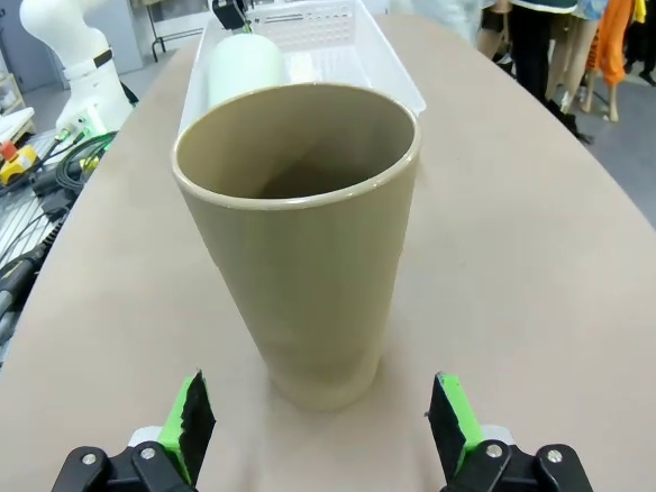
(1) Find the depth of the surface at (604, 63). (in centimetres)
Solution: The camera is 201.3 centimetres from the surface at (604, 63).
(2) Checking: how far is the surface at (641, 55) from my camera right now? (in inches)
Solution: Looks like 128.6 inches.
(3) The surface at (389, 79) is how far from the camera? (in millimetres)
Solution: Roughly 407 millimetres from the viewpoint.
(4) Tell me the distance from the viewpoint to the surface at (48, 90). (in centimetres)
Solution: Roughly 365.8 centimetres.
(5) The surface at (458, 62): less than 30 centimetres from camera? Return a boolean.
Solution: false
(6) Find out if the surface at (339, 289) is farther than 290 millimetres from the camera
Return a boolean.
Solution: false
